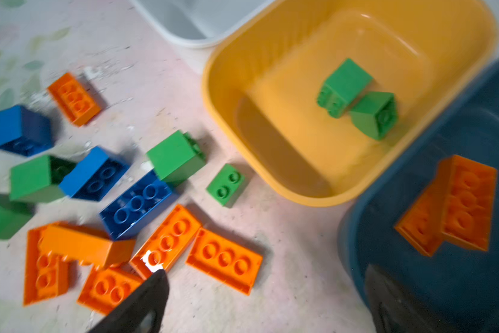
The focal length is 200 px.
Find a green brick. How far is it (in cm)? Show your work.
Location: (36, 177)
Endpoints: (42, 202), (43, 155)
Apparent size = √((43 - 42)² + (202 - 155)²) = 47 px
Real size ≈ 4.6 cm
Depth = focal length × real size / apparent size = 200 × 4.6 / 47 = 19.6 cm
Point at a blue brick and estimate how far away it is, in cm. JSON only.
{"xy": [96, 173], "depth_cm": 20.3}
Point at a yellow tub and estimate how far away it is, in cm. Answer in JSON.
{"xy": [412, 27], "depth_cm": 22.6}
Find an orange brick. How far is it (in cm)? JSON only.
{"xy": [168, 242], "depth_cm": 19.5}
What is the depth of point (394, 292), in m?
0.075
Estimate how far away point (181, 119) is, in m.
0.238
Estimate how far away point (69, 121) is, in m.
0.231
